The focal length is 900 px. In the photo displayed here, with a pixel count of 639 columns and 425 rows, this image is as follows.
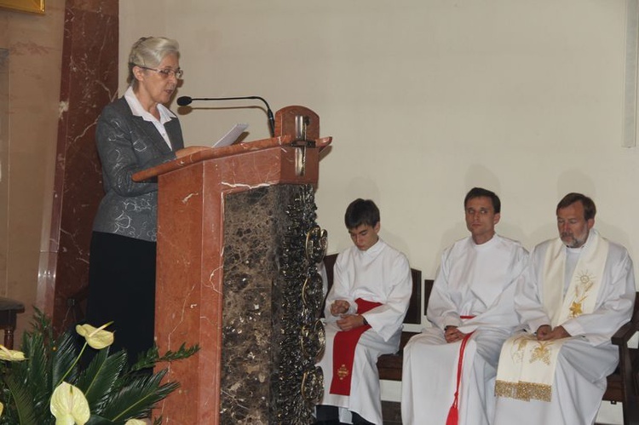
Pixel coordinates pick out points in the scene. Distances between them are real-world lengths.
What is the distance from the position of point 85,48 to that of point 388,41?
2428 mm

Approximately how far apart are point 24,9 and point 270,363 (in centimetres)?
500

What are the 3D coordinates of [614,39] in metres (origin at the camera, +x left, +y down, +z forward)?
(-2.12, -1.24, 6.44)

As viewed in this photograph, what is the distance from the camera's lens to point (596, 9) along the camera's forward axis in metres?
6.50

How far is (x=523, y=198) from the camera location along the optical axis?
6668mm

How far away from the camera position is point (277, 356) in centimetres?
273

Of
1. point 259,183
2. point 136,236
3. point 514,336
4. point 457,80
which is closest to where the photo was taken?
point 259,183

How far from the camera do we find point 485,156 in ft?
22.2

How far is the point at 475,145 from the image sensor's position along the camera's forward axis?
22.3 feet

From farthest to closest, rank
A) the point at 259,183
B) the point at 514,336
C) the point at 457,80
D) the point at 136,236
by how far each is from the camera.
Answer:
1. the point at 457,80
2. the point at 514,336
3. the point at 136,236
4. the point at 259,183

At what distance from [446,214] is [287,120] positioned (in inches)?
168

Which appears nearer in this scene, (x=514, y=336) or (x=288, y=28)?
(x=514, y=336)

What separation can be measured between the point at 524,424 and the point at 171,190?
344 centimetres

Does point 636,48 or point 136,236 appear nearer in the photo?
point 136,236

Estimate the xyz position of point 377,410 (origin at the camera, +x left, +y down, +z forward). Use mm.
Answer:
(-404, 1368, 6199)

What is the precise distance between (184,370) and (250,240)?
1.47 feet

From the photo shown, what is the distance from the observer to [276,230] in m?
2.73

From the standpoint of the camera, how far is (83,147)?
23.2 feet

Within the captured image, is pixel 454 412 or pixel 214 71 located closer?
pixel 454 412

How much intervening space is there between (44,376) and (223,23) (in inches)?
237

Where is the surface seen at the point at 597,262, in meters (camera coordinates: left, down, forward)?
(-1.85, 0.33, 5.96)

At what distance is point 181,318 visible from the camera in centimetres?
277

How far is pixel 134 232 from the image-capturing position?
3256 mm
